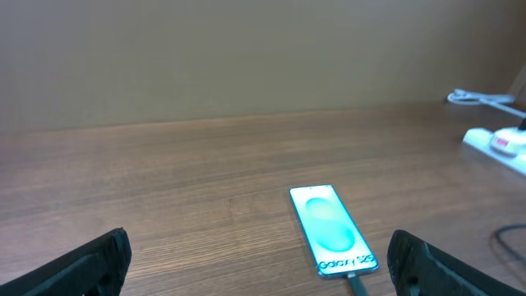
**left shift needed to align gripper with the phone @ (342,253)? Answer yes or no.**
No

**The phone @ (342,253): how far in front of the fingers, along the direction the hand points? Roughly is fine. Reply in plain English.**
The approach depth from the fingertips to the phone @ (342,253) is about 6 in.

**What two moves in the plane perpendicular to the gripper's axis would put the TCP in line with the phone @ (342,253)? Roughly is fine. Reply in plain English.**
Aligning the claw with the phone @ (342,253) in the tool frame takes 4 in to the right and 7 in down.

